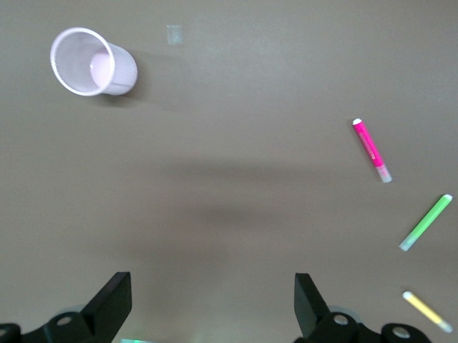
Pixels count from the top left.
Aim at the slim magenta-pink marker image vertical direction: up
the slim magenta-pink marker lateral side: right
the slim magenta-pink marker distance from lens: 49 cm
